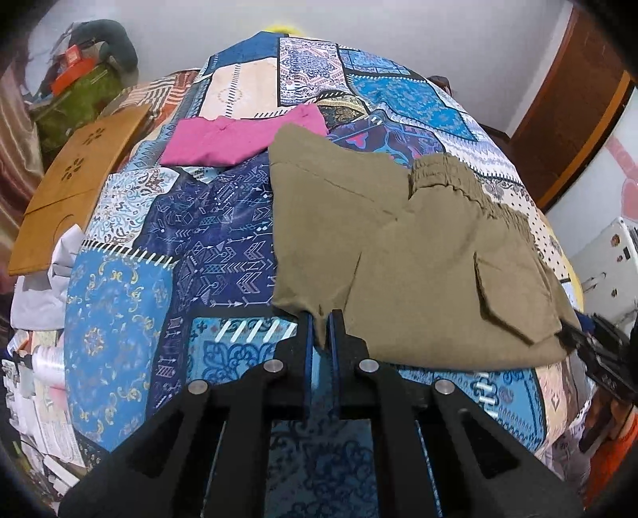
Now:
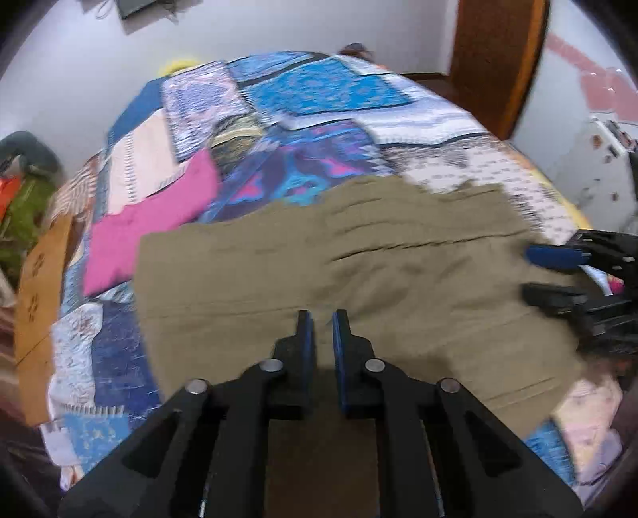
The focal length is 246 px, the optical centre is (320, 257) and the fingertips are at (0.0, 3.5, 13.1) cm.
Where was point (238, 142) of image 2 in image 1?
[343, 110]
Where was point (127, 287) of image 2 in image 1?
[208, 172]
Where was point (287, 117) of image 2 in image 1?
[387, 109]
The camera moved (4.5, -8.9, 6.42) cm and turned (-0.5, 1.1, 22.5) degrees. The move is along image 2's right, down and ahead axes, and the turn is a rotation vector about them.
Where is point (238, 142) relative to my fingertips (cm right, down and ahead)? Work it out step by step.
Match in image 1: (343, 110)
Lens distortion: too large to triangulate
Depth by eye: about 28.2 cm
Right of the camera: about -10.7 cm
Down from the camera: about -14.9 cm
Offset = (right, down, depth) - fingertips = (-10.7, -14.9, 28.2) - (0.0, 3.5, 13.1) = (-10.7, -18.4, 15.1) cm
Is that point where the fingertips would close? no
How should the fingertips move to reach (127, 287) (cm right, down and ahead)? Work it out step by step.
Match in image 1: (208, 172)
Lens distortion: too large to triangulate
Depth by eye: about 23.2 cm
Right of the camera: about -23.9 cm
Down from the camera: about 3.8 cm
Offset = (right, down, depth) - fingertips = (-23.9, 3.8, 23.2) - (0.0, 3.5, 13.1) = (-23.9, 0.3, 10.1) cm
Is that point where the fingertips would close? no
